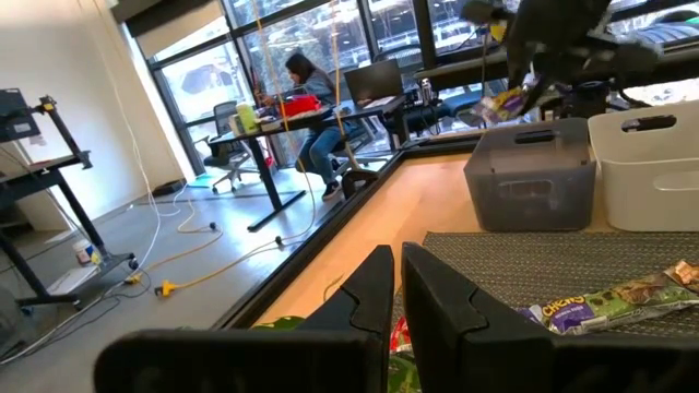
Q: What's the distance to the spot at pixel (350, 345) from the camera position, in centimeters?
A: 3.4 cm.
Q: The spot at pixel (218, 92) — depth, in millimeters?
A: 4100 mm.
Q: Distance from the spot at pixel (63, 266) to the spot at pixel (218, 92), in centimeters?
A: 233.1 cm.
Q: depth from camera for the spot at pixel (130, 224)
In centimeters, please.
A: 387.7 cm.
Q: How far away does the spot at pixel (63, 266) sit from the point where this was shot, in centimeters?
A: 287.9 cm.
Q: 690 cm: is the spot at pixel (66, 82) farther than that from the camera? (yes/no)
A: No.
